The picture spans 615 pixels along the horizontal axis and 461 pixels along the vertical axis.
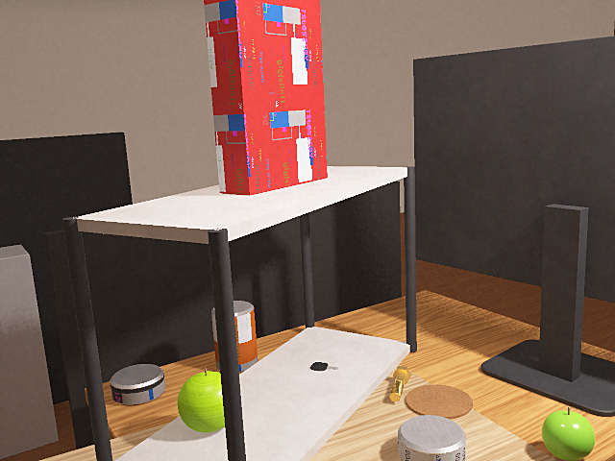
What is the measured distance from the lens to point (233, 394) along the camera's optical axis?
23.12 inches

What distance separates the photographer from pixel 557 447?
27.85 inches

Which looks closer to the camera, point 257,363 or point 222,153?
point 222,153

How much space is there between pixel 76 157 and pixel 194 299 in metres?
1.69

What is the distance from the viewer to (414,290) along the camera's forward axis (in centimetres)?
103.0

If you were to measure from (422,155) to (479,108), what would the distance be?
0.487 ft

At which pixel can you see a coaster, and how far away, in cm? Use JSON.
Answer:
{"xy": [439, 401], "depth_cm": 87.0}

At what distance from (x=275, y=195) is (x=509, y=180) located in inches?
16.59

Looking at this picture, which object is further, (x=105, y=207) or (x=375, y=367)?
(x=105, y=207)

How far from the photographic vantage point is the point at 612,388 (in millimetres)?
877

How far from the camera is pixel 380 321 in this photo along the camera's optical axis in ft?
3.99

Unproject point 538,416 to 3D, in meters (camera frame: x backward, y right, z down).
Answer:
(-0.830, 0.328, 0.264)

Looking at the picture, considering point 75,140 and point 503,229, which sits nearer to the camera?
point 503,229

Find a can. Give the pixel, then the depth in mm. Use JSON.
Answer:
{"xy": [431, 440], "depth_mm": 720}

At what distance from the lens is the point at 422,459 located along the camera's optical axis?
70.7cm

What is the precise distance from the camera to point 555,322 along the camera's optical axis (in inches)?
35.61

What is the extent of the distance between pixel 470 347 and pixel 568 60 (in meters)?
0.52

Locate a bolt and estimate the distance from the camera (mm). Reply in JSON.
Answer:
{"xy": [401, 381], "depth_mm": 907}

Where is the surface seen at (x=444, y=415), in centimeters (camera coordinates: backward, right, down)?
(-83.3, 19.5, 26.4)

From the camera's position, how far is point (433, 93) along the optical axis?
1040 mm
